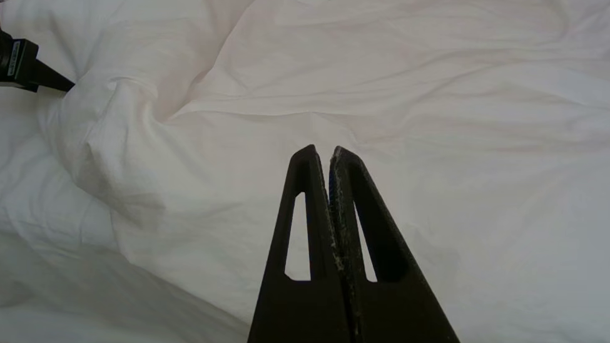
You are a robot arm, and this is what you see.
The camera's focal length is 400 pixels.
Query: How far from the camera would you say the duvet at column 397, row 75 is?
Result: Looks like 21.5in.
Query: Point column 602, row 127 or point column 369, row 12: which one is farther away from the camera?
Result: The farther one is point column 369, row 12.
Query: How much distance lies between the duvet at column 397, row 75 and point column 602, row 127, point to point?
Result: They're about 9.4in apart.
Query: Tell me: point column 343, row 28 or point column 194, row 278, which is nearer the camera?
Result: Pretty sure it's point column 194, row 278.
